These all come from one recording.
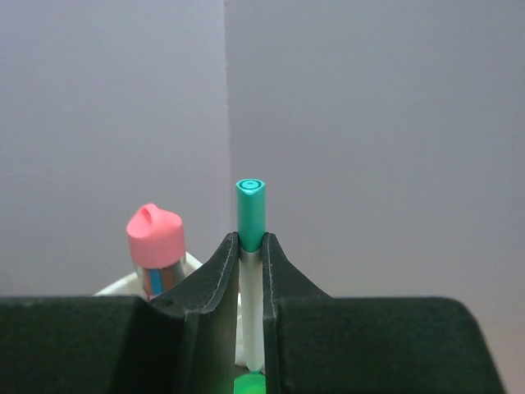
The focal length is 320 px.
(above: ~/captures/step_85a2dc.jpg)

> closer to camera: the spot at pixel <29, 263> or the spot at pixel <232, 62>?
The spot at pixel <29, 263> sits closer.
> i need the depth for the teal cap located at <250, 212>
Roughly 12.9 cm.
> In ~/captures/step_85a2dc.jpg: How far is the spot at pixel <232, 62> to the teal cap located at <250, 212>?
Around 48.5 cm.
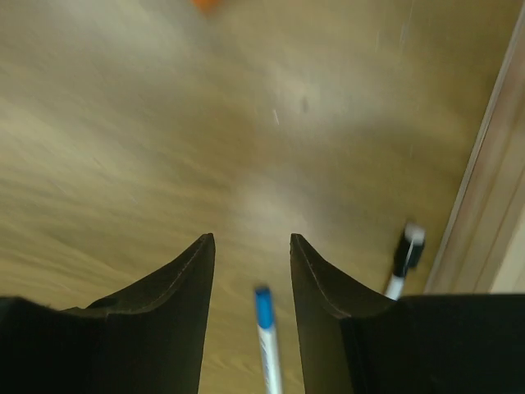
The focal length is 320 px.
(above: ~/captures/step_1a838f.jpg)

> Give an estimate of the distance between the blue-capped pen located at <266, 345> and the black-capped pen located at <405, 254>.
Close to 12.5 cm.
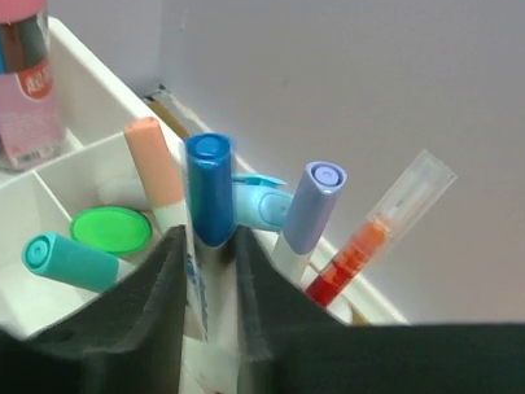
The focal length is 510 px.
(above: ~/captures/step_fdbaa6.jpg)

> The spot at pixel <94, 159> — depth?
Roughly 23.2 cm from the viewpoint.
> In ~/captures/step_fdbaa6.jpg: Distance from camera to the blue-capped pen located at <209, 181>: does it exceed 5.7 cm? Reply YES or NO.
YES
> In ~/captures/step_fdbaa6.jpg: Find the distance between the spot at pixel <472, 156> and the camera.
39.3 cm or so.
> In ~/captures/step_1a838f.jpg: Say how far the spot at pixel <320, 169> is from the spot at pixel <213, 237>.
Straight line: 9.7 cm.
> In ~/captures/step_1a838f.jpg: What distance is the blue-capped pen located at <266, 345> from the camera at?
The camera is 25.0 cm from the blue-capped pen located at <266, 345>.
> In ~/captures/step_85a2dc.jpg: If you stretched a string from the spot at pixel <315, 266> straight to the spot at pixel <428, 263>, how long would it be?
19.5 cm
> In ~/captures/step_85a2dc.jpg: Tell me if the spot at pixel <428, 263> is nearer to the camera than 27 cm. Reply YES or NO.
NO
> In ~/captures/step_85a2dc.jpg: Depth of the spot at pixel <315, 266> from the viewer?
Maybe 54.6 cm.
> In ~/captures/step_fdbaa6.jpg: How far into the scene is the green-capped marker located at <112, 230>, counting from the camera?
18.7 cm or so.
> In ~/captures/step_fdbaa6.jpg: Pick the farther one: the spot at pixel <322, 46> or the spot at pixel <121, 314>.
The spot at pixel <322, 46> lies farther out.
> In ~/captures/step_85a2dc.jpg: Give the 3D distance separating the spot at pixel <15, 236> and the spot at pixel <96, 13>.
Approximately 31.0 cm.
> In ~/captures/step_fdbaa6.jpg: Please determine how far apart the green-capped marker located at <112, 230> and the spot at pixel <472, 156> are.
They're about 30.1 cm apart.
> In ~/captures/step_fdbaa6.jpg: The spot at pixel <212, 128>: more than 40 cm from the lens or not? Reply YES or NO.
YES
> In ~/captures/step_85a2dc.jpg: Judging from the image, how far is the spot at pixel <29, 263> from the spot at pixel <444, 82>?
I get 57.2 cm.
